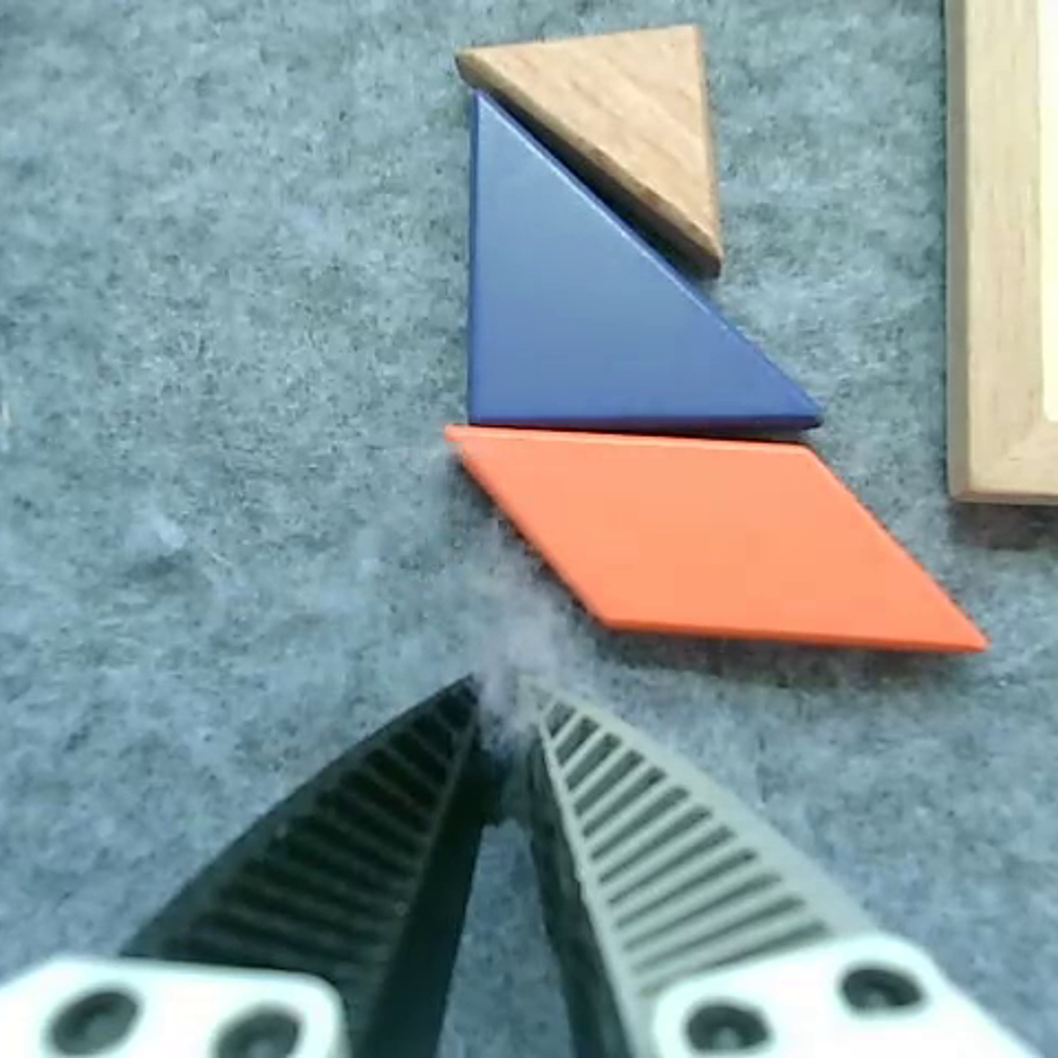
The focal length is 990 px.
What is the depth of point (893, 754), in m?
0.13
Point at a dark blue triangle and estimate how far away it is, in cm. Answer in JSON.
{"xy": [591, 336], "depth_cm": 13.0}
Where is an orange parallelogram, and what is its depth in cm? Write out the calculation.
Position in the image: (673, 534)
Edges: (709, 635), (723, 442)
Apparent span = sqrt((723 - 709)^2 + (635 - 442)^2) = 194 px
Actual span ≈ 2.5 cm
Depth = focal length * actual span / apparent span = 990 * 2.5 / 194 = 12.8 cm
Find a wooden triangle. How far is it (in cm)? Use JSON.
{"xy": [616, 100], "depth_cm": 13.3}
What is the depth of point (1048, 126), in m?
0.14
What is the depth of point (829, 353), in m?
0.14
